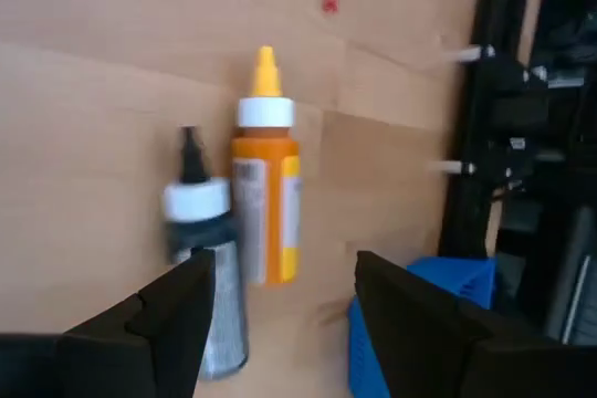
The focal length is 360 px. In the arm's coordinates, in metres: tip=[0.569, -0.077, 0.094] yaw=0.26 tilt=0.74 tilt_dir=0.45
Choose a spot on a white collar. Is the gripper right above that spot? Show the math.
White collar: at (197, 201)
Going straight down, the gripper lands at: (168, 220)
Error right in the image ≈ 0.011 m
Error up in the image ≈ 0.009 m
Image right, in the arm's axes = (cos(yaw), sin(yaw)) = (cos(0.26), sin(0.26)) = (0.966, 0.257)
Image up, in the arm's axes = (-sin(yaw), cos(yaw)) = (-0.257, 0.966)
Move = error right · image right + error up · image up = 0.011 · (0.966, 0.257) + 0.009 · (-0.257, 0.966) = (0.008, 0.012) m
Target = tip + move = (0.569, -0.077) + (0.008, 0.012) = (0.577, -0.065) m
Length of the move = √(0.008² + 0.012²) = 0.014 m
Lined up (within 0.02 m)? 0.014 < 0.02, so yes
